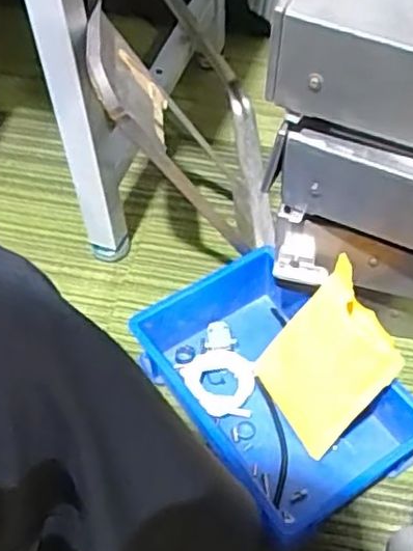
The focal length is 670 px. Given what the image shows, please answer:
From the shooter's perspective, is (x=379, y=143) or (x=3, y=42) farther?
(x=3, y=42)

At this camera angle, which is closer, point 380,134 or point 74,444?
point 74,444

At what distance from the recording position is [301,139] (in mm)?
608

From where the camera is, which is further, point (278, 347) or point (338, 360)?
point (278, 347)

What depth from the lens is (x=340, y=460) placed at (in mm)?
730

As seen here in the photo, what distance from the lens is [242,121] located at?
3.758ft

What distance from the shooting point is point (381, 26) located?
508mm

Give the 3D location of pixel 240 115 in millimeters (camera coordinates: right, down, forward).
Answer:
(59, -263, 1145)

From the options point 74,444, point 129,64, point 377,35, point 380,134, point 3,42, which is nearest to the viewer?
point 74,444

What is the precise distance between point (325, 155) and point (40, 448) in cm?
39.0

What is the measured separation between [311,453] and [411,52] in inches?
16.96

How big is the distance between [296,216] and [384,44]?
0.680 ft

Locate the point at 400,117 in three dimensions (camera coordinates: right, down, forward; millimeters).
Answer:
(159, -128, 552)

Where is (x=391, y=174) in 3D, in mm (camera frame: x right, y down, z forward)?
(162, -87, 581)

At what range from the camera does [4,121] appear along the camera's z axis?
3.809ft

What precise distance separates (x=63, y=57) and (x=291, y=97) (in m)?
0.243

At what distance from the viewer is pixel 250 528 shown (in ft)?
1.789

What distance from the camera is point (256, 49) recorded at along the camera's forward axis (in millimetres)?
1299

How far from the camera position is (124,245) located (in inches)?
36.85

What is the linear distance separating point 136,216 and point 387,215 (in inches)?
18.98

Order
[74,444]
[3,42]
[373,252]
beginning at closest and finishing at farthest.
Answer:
[74,444] → [373,252] → [3,42]

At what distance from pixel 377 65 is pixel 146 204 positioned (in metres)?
0.546

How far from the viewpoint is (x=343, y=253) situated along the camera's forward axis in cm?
69.6
